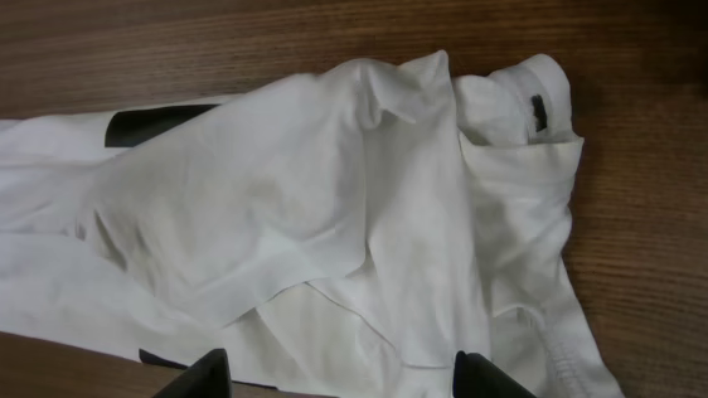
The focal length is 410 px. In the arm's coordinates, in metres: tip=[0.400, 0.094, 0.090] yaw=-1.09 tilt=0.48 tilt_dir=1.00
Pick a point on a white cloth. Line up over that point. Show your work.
White cloth: at (323, 234)
Where the gripper would land: (394, 307)
Error right in the picture: about -0.028 m
Error up in the picture: about 0.028 m
Picture right, in the arm's axes = (cos(yaw), sin(yaw)) = (cos(-1.09), sin(-1.09)) = (0.462, -0.887)
Picture up, in the arm's axes = (-sin(yaw), cos(yaw)) = (0.887, 0.462)
Move = error right * picture right + error up * picture up = -0.028 * (0.462, -0.887) + 0.028 * (0.887, 0.462) = (0.012, 0.038) m
New position = tip + move = (0.400, 0.094) + (0.012, 0.038) = (0.412, 0.132) m
Length of the move = sqrt(0.012^2 + 0.038^2) = 0.040 m
Already lined up (within 0.02 m)? 0.040 >= 0.02, so no
